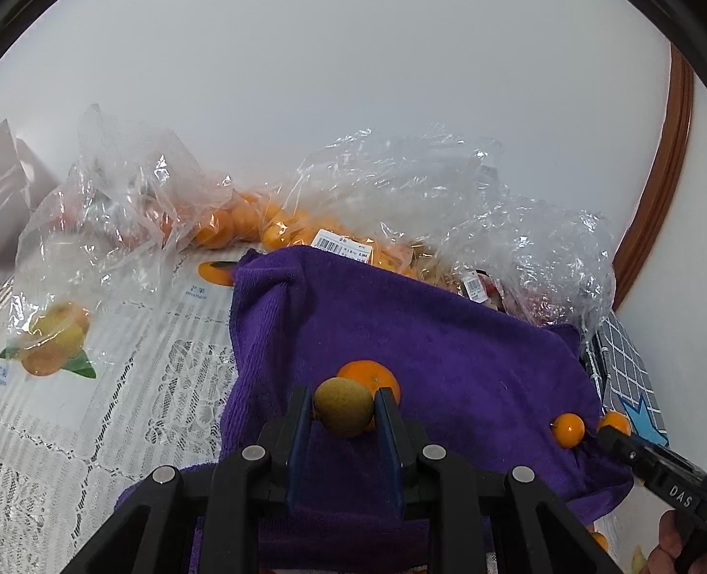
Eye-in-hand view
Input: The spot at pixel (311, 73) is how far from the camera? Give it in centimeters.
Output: 29 centimeters
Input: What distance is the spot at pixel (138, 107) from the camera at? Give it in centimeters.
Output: 26 centimeters
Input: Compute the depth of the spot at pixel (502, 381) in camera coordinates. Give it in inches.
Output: 9 inches
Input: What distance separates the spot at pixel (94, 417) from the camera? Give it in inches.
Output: 4 inches
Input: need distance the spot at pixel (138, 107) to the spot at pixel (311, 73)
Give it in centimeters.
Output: 23 centimeters
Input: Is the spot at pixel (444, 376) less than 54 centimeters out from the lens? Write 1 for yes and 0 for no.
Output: 1
